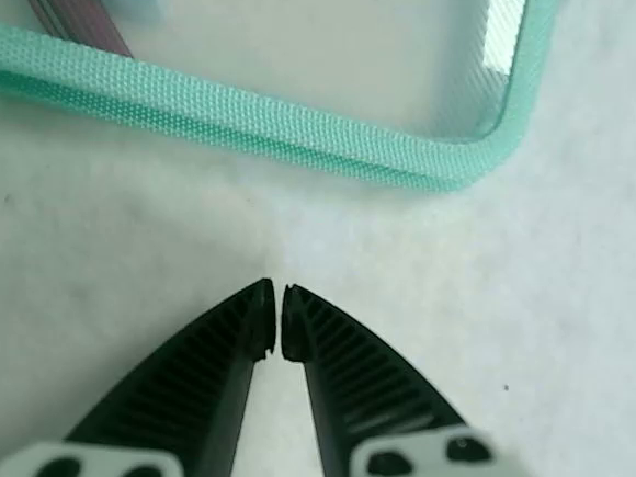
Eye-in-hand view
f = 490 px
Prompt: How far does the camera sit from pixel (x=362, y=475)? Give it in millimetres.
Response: 72

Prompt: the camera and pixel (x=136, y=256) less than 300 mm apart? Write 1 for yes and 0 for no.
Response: 1

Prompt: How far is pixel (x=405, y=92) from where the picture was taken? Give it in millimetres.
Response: 146

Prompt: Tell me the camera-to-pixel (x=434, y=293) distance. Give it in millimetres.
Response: 146

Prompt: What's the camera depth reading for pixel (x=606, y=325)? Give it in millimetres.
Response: 152

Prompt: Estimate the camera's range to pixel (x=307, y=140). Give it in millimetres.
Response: 139

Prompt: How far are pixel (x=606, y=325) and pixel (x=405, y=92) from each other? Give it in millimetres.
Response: 94

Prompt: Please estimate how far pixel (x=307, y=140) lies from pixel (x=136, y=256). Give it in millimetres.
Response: 57

